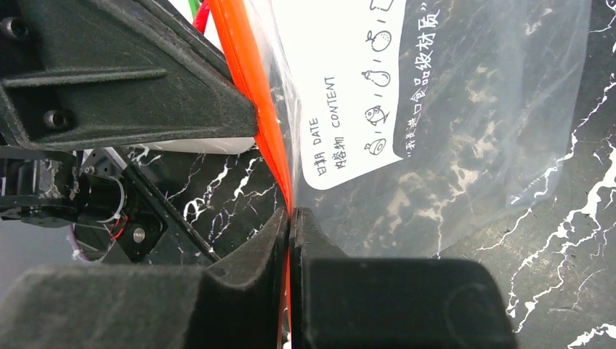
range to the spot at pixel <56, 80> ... 104 mm
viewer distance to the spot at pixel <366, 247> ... 322 mm
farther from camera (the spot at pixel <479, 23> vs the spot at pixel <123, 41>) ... the spot at pixel <479, 23>
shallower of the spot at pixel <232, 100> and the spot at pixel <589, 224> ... the spot at pixel <232, 100>
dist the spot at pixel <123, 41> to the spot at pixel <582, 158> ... 348 mm
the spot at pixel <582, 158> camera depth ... 274 mm
